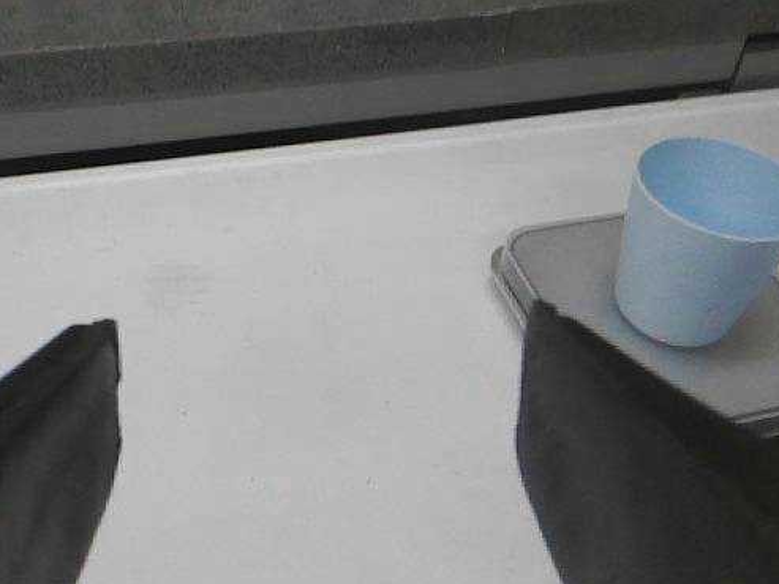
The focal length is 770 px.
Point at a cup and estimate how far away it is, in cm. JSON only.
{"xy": [718, 212], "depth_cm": 37.8}
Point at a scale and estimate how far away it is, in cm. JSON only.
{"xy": [760, 374], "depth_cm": 37.2}
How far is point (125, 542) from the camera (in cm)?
34.8
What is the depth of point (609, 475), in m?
0.088
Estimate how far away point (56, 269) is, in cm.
48.0
